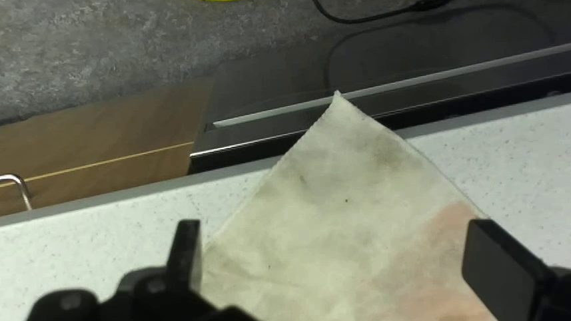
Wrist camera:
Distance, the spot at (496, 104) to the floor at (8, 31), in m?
approximately 1.186 m
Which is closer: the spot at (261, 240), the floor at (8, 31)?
the spot at (261, 240)
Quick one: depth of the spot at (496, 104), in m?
approximately 0.432 m
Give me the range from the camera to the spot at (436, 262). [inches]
approximately 16.1 in
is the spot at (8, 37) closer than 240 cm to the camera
yes
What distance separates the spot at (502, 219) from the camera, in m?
approximately 0.406 m
